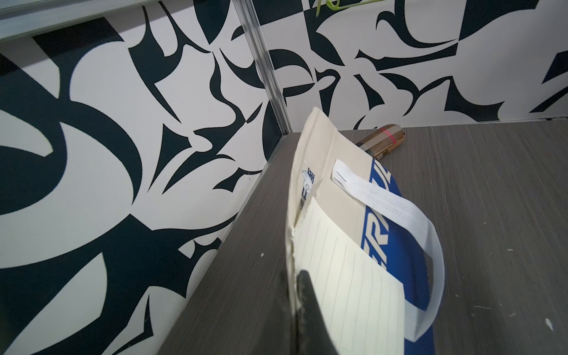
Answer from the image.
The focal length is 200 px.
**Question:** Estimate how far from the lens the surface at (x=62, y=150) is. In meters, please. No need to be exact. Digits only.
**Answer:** 0.25

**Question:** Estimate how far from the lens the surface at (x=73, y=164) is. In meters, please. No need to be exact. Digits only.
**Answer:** 0.25

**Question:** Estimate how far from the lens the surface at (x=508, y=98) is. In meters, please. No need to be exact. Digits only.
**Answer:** 0.47

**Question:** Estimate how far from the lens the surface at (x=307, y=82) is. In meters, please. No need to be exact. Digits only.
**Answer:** 0.59

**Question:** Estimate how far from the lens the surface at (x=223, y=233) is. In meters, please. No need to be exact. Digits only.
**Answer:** 0.47

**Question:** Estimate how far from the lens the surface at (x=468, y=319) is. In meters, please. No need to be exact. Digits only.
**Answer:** 0.25

